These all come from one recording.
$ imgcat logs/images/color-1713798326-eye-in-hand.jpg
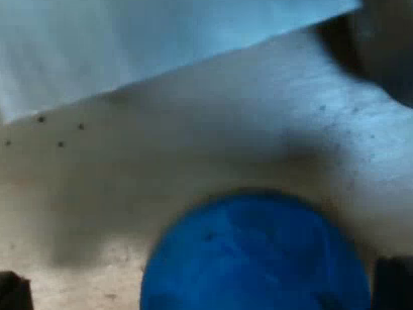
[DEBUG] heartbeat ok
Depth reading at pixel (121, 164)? About 13.5 cm
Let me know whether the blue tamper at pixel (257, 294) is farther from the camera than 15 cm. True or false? False
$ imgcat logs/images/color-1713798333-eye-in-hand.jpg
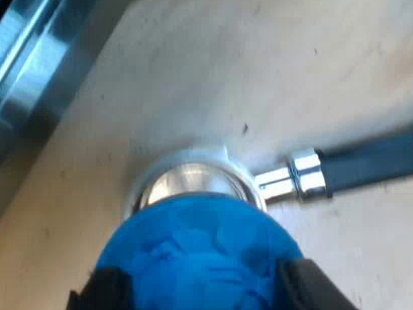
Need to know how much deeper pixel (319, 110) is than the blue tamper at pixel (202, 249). About 17.8 cm
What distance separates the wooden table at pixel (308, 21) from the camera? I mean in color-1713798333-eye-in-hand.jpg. About 29.7 cm
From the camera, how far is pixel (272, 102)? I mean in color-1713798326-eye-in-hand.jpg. About 13.3 cm
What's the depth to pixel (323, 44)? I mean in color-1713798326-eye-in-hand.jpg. About 13.1 cm
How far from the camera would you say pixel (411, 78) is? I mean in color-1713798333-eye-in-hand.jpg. About 30.0 cm
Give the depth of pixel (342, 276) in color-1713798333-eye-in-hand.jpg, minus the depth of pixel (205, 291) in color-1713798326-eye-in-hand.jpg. 17.9 cm
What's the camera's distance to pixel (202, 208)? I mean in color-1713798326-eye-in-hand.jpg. About 13.5 cm
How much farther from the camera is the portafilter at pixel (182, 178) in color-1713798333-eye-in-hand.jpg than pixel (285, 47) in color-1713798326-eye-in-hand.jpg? 13.7 cm
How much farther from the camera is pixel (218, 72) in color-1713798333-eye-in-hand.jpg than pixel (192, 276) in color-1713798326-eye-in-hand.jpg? 17.1 cm
